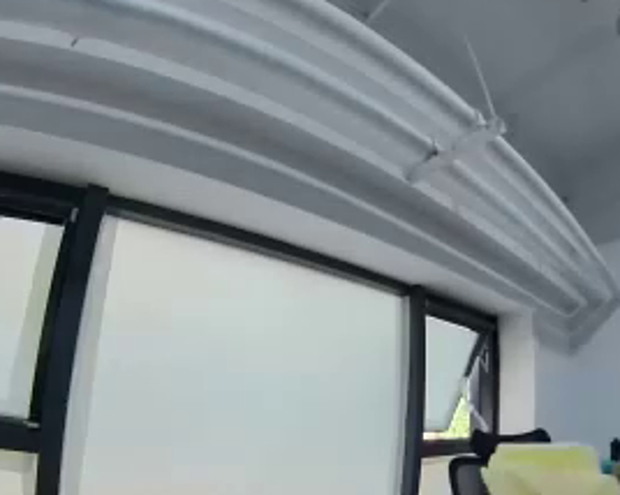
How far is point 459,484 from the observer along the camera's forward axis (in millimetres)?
1195

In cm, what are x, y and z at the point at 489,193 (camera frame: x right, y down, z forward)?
(79.6, -26.1, 156.2)

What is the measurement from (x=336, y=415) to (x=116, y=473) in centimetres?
100.3

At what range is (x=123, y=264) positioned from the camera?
1.21 metres

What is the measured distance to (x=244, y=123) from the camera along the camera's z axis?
49.62 inches

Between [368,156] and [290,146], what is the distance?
0.30 metres

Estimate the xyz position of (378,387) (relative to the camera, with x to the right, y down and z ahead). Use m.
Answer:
(0.370, 0.704, 1.712)

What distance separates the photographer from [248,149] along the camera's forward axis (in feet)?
4.17

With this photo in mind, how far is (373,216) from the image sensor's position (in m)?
1.55

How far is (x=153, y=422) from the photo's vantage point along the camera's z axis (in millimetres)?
1064

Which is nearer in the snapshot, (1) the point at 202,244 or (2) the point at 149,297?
(2) the point at 149,297

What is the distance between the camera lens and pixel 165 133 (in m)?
1.12

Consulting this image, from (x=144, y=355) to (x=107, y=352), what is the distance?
0.14 m

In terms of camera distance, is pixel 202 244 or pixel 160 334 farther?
pixel 202 244

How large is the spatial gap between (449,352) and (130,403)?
1963mm

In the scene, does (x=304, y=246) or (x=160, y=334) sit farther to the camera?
(x=304, y=246)

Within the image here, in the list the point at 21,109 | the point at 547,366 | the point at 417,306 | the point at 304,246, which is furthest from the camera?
the point at 547,366

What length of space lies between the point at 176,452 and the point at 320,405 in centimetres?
68.4

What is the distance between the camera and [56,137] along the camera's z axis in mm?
900

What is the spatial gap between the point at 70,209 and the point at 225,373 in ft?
2.83

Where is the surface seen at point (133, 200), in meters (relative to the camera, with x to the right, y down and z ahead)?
(-0.663, -0.205, 1.250)

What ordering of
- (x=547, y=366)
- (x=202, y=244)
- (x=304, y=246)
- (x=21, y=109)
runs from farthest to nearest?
(x=547, y=366), (x=304, y=246), (x=202, y=244), (x=21, y=109)

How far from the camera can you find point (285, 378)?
56.41 inches
